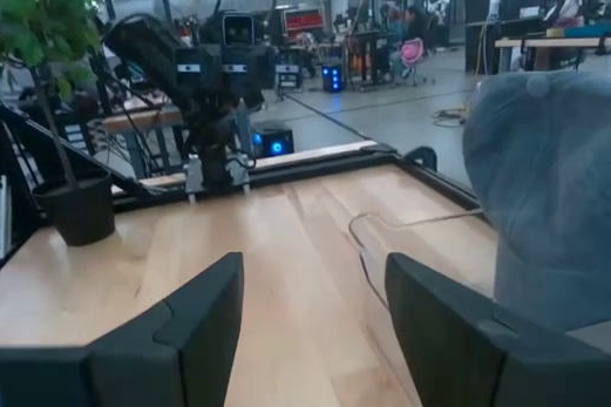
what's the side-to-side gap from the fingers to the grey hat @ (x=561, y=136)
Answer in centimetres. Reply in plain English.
Taken left-right from the claw, the grey hat @ (x=561, y=136) is located 17.7 centimetres to the right.
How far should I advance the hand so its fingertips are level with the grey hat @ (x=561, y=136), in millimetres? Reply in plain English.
The forward offset of the grey hat @ (x=561, y=136) from the gripper's fingertips along the gripper's pointing direction is 161 millimetres.
